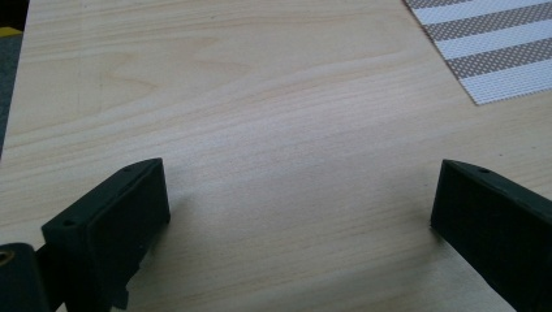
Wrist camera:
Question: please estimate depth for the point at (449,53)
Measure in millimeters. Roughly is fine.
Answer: Depth: 130 millimetres.

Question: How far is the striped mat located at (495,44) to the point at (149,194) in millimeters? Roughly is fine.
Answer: Approximately 162 millimetres.

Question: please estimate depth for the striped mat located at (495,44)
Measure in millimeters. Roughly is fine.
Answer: Roughly 132 millimetres from the viewpoint.

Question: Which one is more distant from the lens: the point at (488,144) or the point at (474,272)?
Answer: The point at (488,144) is deeper.

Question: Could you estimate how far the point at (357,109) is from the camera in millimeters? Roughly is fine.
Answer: That's 116 millimetres.

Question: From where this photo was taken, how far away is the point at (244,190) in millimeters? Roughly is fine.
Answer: Depth: 101 millimetres.

